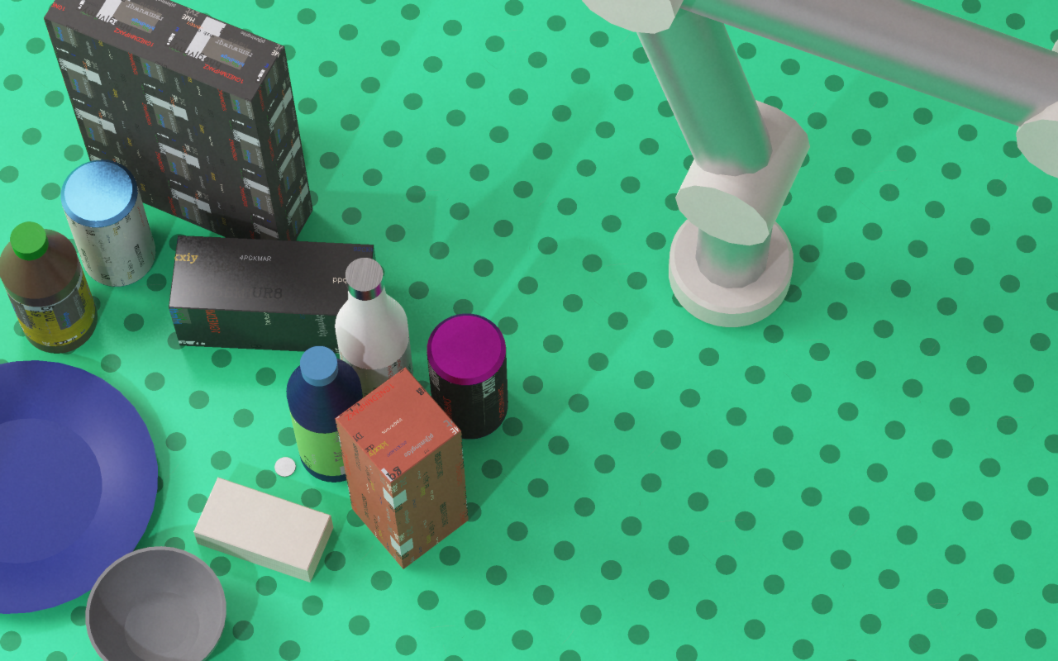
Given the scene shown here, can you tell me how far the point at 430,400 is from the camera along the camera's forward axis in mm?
2092

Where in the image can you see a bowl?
[156, 607]

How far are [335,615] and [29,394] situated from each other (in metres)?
0.339

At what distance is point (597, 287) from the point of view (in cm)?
235.1

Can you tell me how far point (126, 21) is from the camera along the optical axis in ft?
7.032

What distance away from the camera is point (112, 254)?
7.525ft

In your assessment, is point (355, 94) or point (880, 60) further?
point (355, 94)

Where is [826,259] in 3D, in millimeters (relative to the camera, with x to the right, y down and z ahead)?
(266, -64, 2361)

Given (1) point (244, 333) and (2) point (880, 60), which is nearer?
(2) point (880, 60)

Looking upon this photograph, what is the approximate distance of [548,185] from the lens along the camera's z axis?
2.395m

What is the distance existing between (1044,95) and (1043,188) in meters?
0.393

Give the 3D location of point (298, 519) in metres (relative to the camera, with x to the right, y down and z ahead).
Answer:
(-0.194, 0.159, 2.225)

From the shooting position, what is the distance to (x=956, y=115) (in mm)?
2424

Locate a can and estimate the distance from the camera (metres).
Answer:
(108, 222), 2.247 metres

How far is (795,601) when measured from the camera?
2.221m

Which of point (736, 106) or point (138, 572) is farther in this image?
point (138, 572)

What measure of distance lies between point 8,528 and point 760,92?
786 mm

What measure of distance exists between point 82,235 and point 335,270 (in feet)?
0.720

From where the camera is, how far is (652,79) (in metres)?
2.443
